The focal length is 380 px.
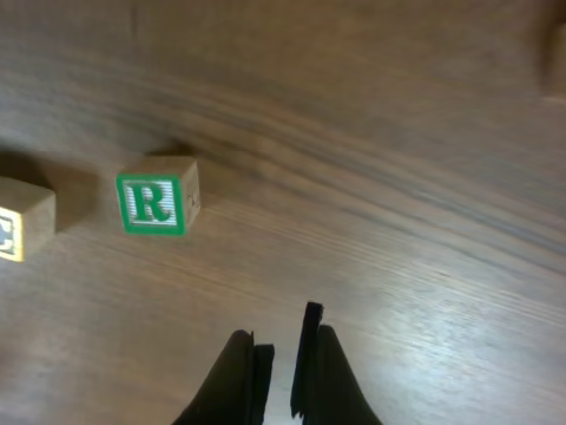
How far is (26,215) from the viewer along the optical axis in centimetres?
18.0

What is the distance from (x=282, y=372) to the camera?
9.96 inches

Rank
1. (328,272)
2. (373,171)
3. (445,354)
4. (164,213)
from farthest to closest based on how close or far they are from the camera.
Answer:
(445,354)
(328,272)
(373,171)
(164,213)

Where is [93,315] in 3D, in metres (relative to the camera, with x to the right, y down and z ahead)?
(-0.122, 0.067, 0.239)

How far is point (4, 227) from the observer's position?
17.9 centimetres

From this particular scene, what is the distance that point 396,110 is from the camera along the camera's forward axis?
0.587 ft

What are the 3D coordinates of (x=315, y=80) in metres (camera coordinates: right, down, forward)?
(0.014, -0.060, 0.175)

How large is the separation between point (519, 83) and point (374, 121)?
6.3 cm

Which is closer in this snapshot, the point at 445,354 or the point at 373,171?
the point at 373,171

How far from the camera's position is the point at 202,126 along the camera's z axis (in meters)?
0.185

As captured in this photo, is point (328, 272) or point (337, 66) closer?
point (337, 66)

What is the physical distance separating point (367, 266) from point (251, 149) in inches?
3.57

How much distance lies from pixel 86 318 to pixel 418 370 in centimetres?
21.5

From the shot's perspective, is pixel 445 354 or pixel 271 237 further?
pixel 445 354

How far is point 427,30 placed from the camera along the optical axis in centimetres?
16.5

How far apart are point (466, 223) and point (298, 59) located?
4.65 inches

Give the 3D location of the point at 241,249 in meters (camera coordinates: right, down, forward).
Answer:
(-0.024, 0.021, 0.213)

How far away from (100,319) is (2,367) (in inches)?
3.94

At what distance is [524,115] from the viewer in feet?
0.585

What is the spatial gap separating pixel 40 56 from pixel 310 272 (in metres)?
0.175

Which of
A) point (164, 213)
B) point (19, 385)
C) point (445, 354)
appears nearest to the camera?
point (164, 213)

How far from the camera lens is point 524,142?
0.602ft

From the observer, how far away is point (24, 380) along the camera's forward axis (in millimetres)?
268
